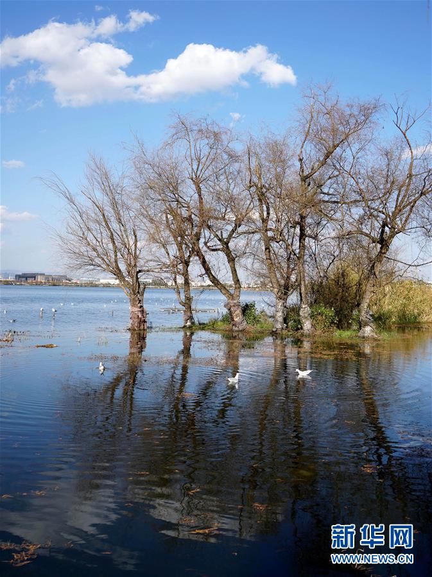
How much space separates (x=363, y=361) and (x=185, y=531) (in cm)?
1490

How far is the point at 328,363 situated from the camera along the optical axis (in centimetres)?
1881

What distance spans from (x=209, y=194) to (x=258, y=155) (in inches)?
138

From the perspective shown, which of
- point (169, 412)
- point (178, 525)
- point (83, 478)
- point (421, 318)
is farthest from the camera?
point (421, 318)

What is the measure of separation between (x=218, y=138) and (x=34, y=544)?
2547cm

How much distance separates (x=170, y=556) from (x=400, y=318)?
37624mm

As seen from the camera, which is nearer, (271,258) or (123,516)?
(123,516)

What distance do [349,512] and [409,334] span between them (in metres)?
27.7

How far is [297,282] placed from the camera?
1158 inches

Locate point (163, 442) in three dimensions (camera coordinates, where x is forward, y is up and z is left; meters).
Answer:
(9.02, -2.80, 0.95)

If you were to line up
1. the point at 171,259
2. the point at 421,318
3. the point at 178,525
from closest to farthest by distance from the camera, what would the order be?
the point at 178,525 < the point at 171,259 < the point at 421,318

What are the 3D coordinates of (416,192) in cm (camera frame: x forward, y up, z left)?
(2555, 495, -1030)

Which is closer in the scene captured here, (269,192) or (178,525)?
(178,525)

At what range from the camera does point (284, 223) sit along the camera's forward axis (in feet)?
95.1

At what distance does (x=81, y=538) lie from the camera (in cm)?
560

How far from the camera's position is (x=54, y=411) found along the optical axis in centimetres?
1097

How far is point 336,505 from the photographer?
21.5ft

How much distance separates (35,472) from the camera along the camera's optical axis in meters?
7.46

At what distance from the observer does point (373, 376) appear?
53.2 ft

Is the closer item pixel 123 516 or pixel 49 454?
pixel 123 516

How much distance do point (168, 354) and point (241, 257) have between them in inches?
440

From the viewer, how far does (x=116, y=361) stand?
18281 millimetres

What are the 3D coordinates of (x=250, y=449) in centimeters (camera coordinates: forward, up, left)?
(877, -283, -60)
